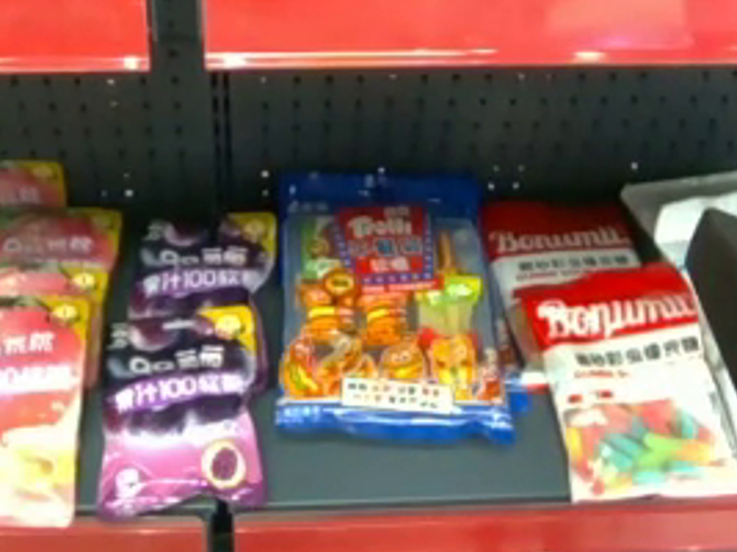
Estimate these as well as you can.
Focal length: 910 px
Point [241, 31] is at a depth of 27.9 centimetres.
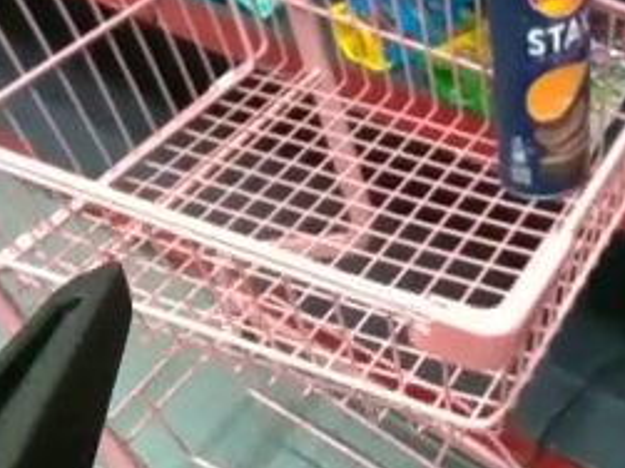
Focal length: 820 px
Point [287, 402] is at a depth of 117.6 centimetres.
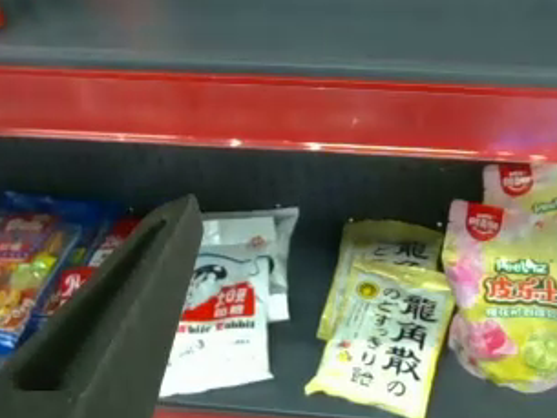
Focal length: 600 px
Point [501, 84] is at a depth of 30.9 centimetres.
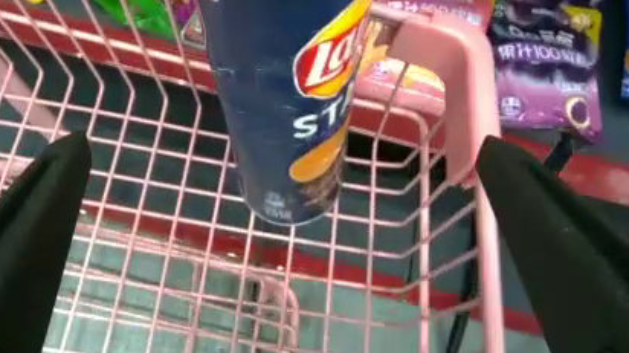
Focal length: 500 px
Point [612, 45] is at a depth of 55.2 centimetres.
